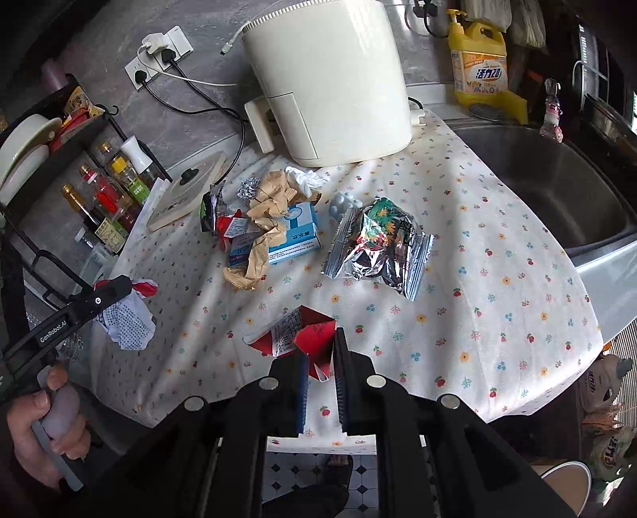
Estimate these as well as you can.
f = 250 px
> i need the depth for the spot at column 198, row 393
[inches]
8.0
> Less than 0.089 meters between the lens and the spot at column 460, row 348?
no
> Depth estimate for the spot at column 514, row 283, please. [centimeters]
16.3
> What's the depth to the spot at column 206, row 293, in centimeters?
27.4
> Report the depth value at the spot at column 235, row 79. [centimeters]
39.1
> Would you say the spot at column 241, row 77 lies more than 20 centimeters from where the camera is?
yes
